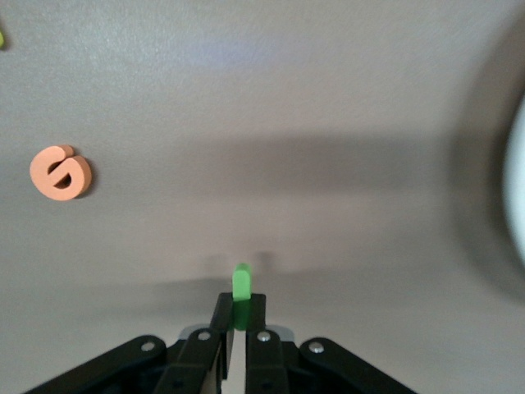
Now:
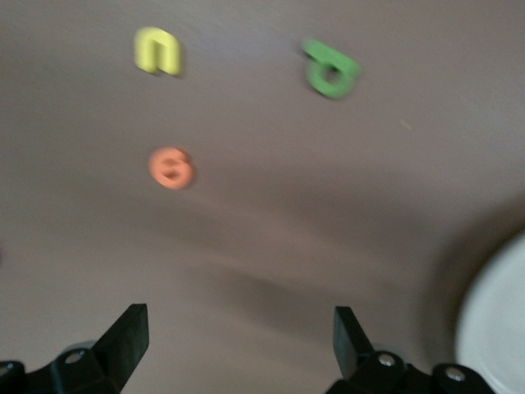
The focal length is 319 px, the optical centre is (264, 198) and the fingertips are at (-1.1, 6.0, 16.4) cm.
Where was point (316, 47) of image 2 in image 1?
out of view
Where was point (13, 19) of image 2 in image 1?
out of view
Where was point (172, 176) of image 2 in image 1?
[64, 183]
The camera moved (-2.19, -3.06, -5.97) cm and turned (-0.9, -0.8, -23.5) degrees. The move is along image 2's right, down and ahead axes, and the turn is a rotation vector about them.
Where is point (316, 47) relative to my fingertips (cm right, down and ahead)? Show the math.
Same point in image 1: out of view, so can't triangulate
Estimated depth ≈ 18.3 cm
Right of the camera = (x − centre x) × depth / focal length = (316 − 264) × 18.3 / 319 = 3.0 cm
Down from the camera = (y − centre y) × depth / focal length = (47 − 198) × 18.3 / 319 = -8.7 cm
Offset = (right, down, depth) − fingertips = (3.0, -8.7, 18.3) − (-1.1, 6.0, 16.4) = (4.1, -14.7, 1.9) cm
Between the fingers? no
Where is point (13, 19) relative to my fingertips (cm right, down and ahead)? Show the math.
Same point in image 1: out of view, so can't triangulate
Estimated depth ≈ 20.2 cm
Right of the camera = (x − centre x) × depth / focal length = (13 − 264) × 20.2 / 319 = -15.9 cm
Down from the camera = (y − centre y) × depth / focal length = (19 − 198) × 20.2 / 319 = -11.3 cm
Offset = (right, down, depth) − fingertips = (-15.9, -11.3, 20.2) − (-1.1, 6.0, 16.4) = (-14.8, -17.3, 3.8) cm
Between the fingers? no
